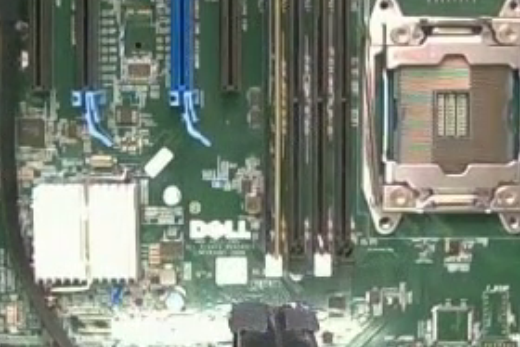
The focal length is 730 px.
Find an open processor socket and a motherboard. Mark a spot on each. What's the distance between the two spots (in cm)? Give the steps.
Open processor socket: at (452, 112), depth ≈ 31.5 cm
Motherboard: at (194, 188), depth ≈ 31.8 cm
Difference in the image plane ≈ 11.6 cm
Depth difference = 31.8 - 31.5 = 0.3 cm
Straight-line distance = √(difference in the image plane² + depth difference²) = √(11.6² + 0.3²) = 11.6 cm
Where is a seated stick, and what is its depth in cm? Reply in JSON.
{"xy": [275, 86], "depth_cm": 31.4}
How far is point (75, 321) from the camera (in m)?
0.320
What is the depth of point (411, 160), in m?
0.314
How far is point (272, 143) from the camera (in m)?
0.315
